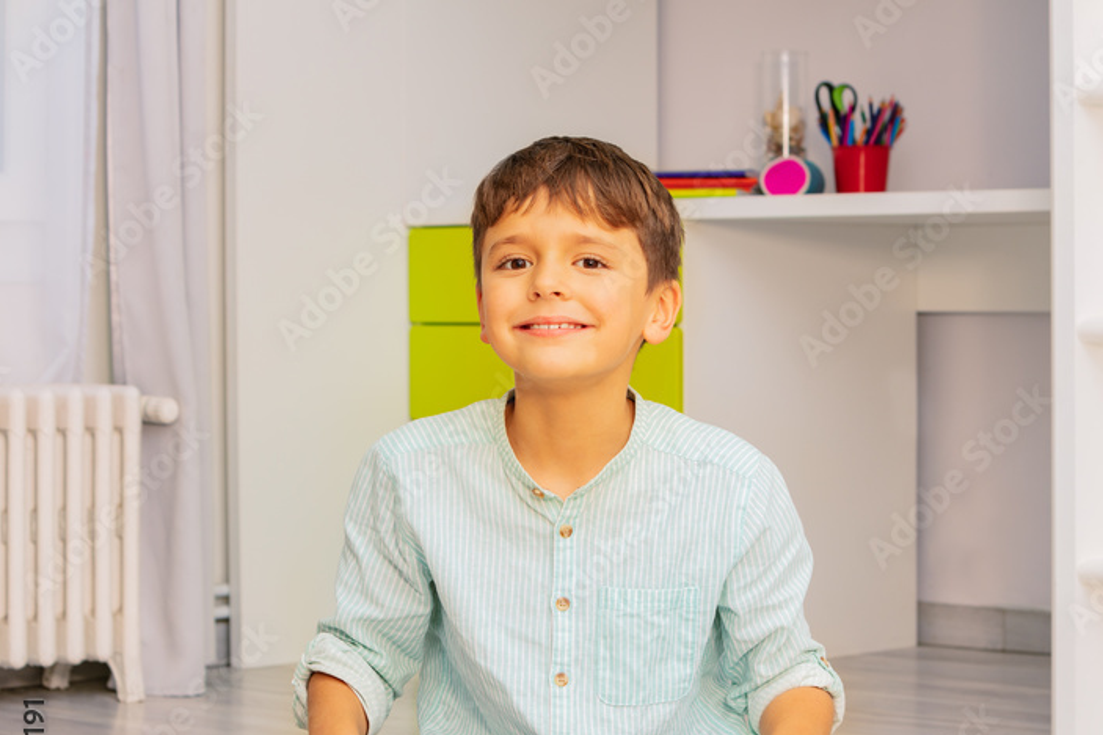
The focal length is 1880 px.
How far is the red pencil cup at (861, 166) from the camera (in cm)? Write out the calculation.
Edges: (834, 168), (888, 168)
True size across the view ≈ 8.6 cm
Size in pixels = 888 - 834 = 54 px
Depth = focal length * true size / size in pixels = 1880 * 8.6 / 54 = 299.4 cm
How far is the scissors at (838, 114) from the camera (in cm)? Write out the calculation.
Edges: (834, 83), (834, 147)
True size across the view ≈ 10.2 cm
Size in pixels = 147 - 83 = 64 px
Depth = focal length * true size / size in pixels = 1880 * 10.2 / 64 = 299.6 cm
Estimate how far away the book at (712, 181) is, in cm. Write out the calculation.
Edges: (658, 179), (757, 179)
True size across the view ≈ 15.4 cm
Size in pixels = 757 - 658 = 99 px
Depth = focal length * true size / size in pixels = 1880 * 15.4 / 99 = 292.4 cm
